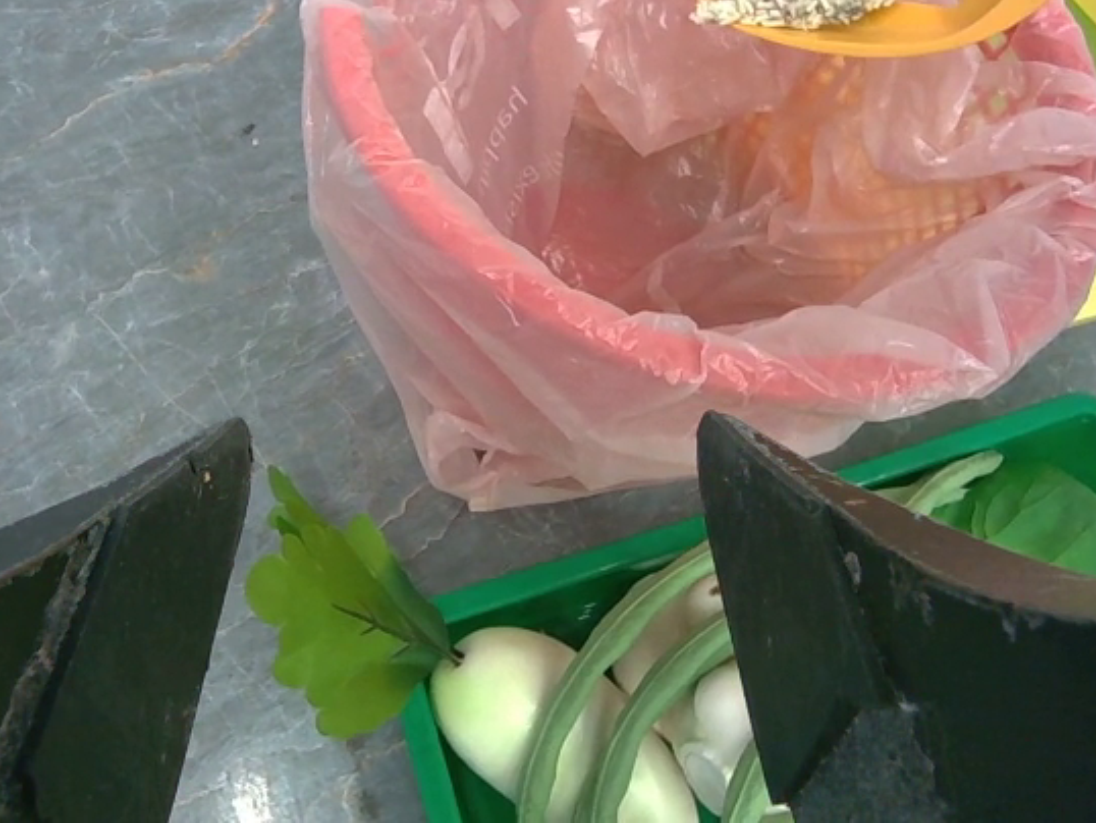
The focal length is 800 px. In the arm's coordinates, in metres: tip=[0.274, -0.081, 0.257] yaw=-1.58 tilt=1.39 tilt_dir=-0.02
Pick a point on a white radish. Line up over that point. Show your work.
White radish: pixel (491, 695)
Going straight down, the gripper lands at: (435, 613)
Error right in the picture ≈ 0.021 m
Error up in the picture ≈ -0.028 m
Picture right, in the arm's axes = (cos(yaw), sin(yaw)) = (cos(-1.58), sin(-1.58)) = (-0.009, -1.000)
Picture up, in the arm's axes = (-sin(yaw), cos(yaw)) = (1.000, -0.009)
Move = error right × picture right + error up × picture up = 0.021 × (-0.009, -1.000) + (-0.028) × (1.000, -0.009) = (-0.028, -0.021) m
Target = tip + move = (0.274, -0.081) + (-0.028, -0.021) = (0.246, -0.102) m
Length of the move = √((-0.028)² + (-0.021)²) = 0.035 m
Lined up before the move (within 0.02 m)? 0.035 ≥ 0.02, so no
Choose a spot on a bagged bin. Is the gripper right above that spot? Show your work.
Bagged bin: pixel (608, 221)
Going straight down, the gripper lands at: (435, 613)
Error right in the picture ≈ 0.079 m
Error up in the picture ≈ 0.187 m
Picture right, in the arm's axes = (cos(yaw), sin(yaw)) = (cos(-1.58), sin(-1.58)) = (-0.009, -1.000)
Picture up, in the arm's axes = (-sin(yaw), cos(yaw)) = (1.000, -0.009)
Move = error right × picture right + error up × picture up = 0.079 × (-0.009, -1.000) + 0.187 × (1.000, -0.009) = (0.186, -0.081) m
Target = tip + move = (0.274, -0.081) + (0.186, -0.081) = (0.460, -0.162) m
Length of the move = √(0.186² + (-0.081)²) = 0.203 m
Lined up (within 0.02 m)? 0.203 ≥ 0.02, so no
